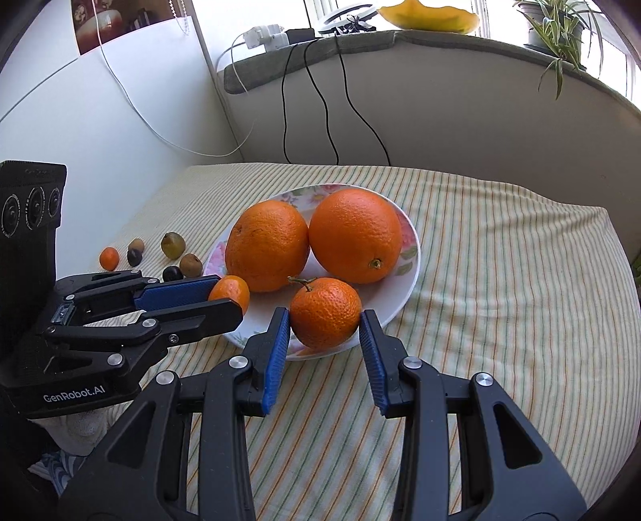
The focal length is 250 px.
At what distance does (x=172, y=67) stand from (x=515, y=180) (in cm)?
78.3

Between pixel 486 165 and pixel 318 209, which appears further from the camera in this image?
pixel 486 165

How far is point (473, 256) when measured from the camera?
19.3 cm

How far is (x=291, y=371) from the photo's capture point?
0.518ft

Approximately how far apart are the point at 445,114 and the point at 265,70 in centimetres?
37.8

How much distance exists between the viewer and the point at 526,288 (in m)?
0.156

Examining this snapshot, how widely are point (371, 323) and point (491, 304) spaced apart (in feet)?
0.401

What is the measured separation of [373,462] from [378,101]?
0.493 meters

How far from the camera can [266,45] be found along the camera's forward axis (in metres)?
0.401

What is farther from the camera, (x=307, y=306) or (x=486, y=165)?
(x=486, y=165)

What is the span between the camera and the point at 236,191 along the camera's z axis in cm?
34.7

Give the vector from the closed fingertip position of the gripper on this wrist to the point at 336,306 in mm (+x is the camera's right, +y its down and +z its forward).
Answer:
(5, -12, -17)

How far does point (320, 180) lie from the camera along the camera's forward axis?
1.053 feet

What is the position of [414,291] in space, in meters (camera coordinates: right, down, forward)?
(0.072, 0.029, 0.182)

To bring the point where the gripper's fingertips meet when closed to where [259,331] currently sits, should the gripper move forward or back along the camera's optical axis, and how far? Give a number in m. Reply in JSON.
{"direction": "forward", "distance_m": 0.034}

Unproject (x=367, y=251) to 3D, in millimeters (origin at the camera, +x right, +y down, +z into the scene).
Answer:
(28, -1, 149)

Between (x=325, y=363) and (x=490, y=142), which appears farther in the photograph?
(x=490, y=142)

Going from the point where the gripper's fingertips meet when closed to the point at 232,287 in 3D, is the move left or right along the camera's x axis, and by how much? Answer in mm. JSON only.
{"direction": "left", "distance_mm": 52}

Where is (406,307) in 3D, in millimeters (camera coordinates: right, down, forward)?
(63, 40, 175)

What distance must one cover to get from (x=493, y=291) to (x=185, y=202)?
17.76 inches

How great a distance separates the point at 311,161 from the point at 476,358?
0.506 meters

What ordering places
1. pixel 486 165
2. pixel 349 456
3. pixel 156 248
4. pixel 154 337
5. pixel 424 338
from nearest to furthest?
pixel 154 337
pixel 349 456
pixel 424 338
pixel 156 248
pixel 486 165

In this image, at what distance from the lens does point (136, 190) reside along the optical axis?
41.1 cm

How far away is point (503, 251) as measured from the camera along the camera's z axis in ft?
0.613

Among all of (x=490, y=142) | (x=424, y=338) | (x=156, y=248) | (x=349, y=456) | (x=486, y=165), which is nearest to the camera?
(x=349, y=456)

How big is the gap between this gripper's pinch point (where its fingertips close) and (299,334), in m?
0.018

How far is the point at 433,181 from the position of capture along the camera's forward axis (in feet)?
0.898
